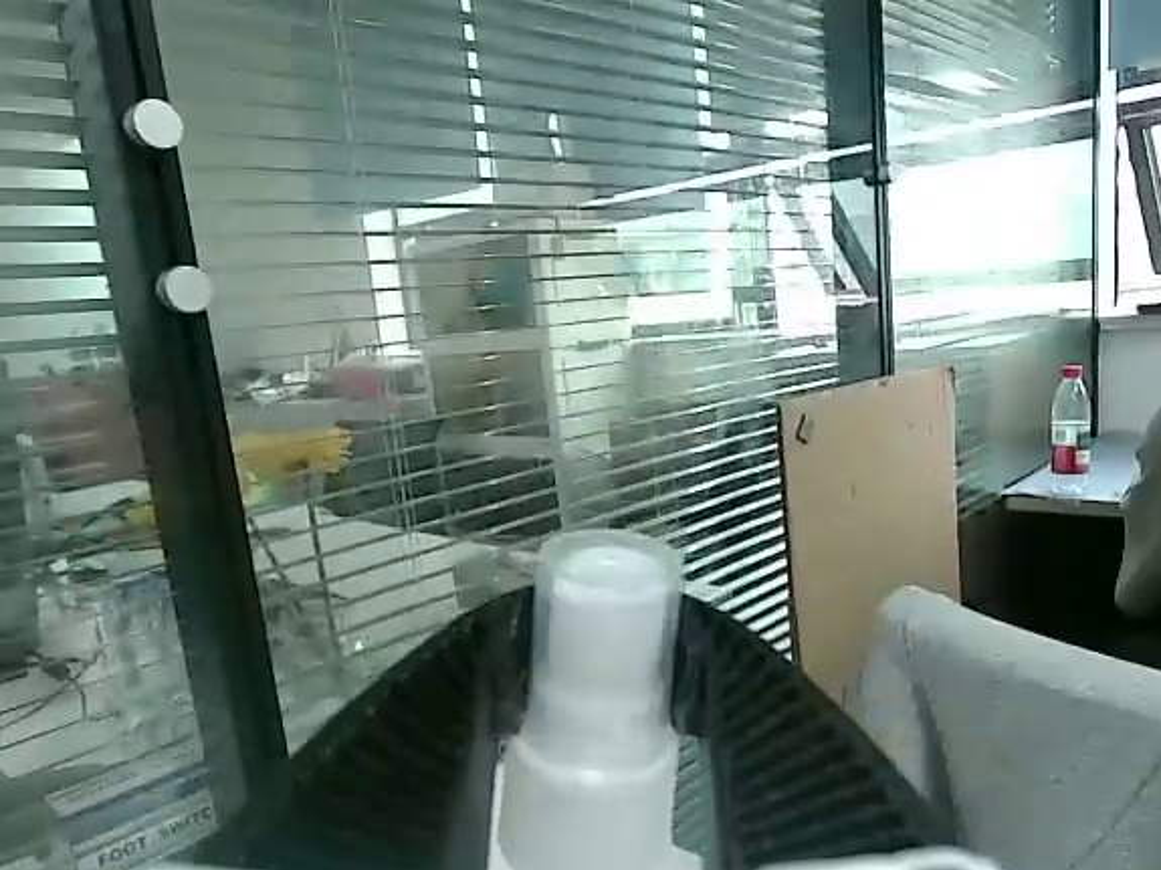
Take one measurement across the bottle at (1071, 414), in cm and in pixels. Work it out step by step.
Actual size ≈ 23.7 cm
Endpoints: (1071, 364), (1071, 495)
Size in pixels = 495 - 364 = 131 px
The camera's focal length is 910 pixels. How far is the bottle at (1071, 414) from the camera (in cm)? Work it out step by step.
Distance from the camera = focal length * actual size / size in pixels = 910 * 23.7 / 131 = 164.6 cm
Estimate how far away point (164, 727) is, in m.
0.648
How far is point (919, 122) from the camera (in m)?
1.280
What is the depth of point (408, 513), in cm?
76.0
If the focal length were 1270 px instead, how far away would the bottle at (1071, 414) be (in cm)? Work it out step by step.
Distance from the camera = focal length * actual size / size in pixels = 1270 * 23.7 / 131 = 229.8 cm
